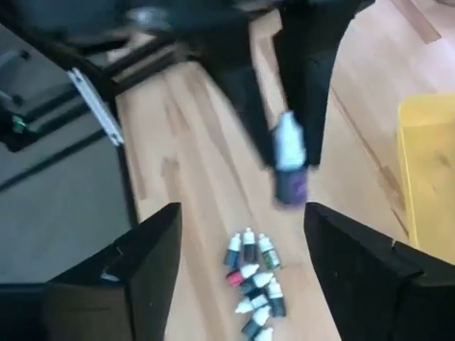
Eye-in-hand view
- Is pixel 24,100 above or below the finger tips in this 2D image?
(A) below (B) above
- (B) above
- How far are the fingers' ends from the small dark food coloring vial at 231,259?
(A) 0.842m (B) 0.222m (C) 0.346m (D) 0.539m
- (C) 0.346m
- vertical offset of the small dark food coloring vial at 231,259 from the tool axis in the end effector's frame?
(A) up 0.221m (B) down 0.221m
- (B) down 0.221m
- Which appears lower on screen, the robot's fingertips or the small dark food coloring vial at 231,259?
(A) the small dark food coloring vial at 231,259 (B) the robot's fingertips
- (A) the small dark food coloring vial at 231,259
